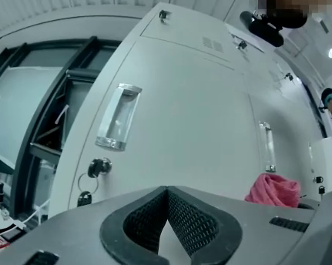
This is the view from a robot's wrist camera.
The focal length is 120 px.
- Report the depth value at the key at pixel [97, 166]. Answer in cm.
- 11.3 centimetres
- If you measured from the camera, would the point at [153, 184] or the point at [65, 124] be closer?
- the point at [153, 184]
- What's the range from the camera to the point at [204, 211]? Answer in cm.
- 6.4 centimetres
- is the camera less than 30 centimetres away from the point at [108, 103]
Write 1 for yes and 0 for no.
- 1
